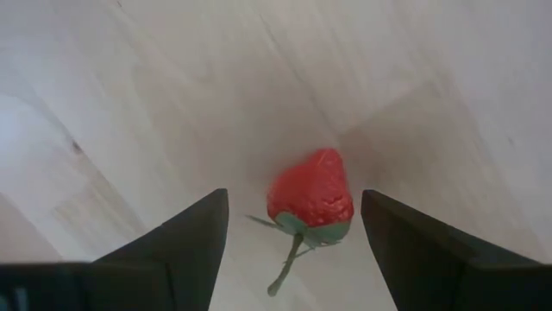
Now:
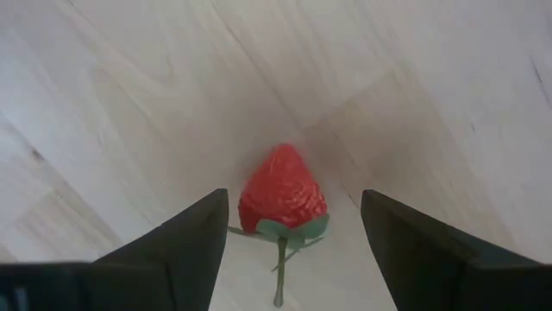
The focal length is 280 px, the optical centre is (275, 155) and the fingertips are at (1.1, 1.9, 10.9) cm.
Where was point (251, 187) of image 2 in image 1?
[282, 187]
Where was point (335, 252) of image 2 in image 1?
[354, 252]
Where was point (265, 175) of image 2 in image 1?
[297, 176]
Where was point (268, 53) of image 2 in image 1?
[306, 57]
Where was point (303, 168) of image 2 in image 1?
[338, 171]
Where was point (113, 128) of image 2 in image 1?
[150, 125]
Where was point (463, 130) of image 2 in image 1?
[500, 143]
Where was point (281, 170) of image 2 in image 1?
[317, 173]
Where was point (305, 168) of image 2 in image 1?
[340, 171]
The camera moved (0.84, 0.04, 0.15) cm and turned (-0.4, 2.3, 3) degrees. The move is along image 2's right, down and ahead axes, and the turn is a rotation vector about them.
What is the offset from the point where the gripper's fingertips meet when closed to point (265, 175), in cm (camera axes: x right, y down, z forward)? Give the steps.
In image 1: (297, 176)
Lens distortion: small
Corrected for the turn = (297, 176) rotated by (0.4, -2.3, -3) degrees = (287, 173)
Disparity in x = 287 - 265 = 22 px
Pixels from centre = 287 - 275 = 12 px
Depth = (focal length * move right - pixels from centre * move ahead) / disparity = (280 * 0.84 - 12 * 0.15) / 22 = (235.2 - 1.8) / 22 = 233.4 / 22 = 10.6 cm
Right of the camera = (x - centre x) * depth / focal length = (265 - 275) * 10.6 / 280 = -0.4 cm
Down from the camera = (y - centre y) * depth / focal length = (175 - 155) * 10.6 / 280 = 0.8 cm
Offset = (right, down, depth) - fingertips = (-0.4, 0.8, 10.6) - (1.1, 1.9, 10.9) = (-1.5, -1.1, -0.3) cm
Would closing now pinch that exact spot? maybe
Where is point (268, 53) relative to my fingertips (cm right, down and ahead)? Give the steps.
In image 1: (306, 57)
Lens distortion: small
Corrected for the turn = (306, 57) rotated by (0.4, -2.3, -3) degrees = (290, 54)
Disparity in x = 290 - 268 = 22 px
Pixels from centre = 290 - 275 = 15 px
Depth = (focal length * move right - pixels from centre * move ahead) / disparity = (280 * 0.84 - 15 * 0.15) / 22 = (235.2 - 2.25) / 22 = 232.95 / 22 = 10.6 cm
Right of the camera = (x - centre x) * depth / focal length = (268 - 275) * 10.6 / 280 = -0.3 cm
Down from the camera = (y - centre y) * depth / focal length = (53 - 155) * 10.6 / 280 = -3.9 cm
Offset = (right, down, depth) - fingertips = (-0.3, -3.9, 10.6) - (1.1, 1.9, 10.9) = (-1.4, -5.8, -0.3) cm
Would closing now pinch that exact spot? no
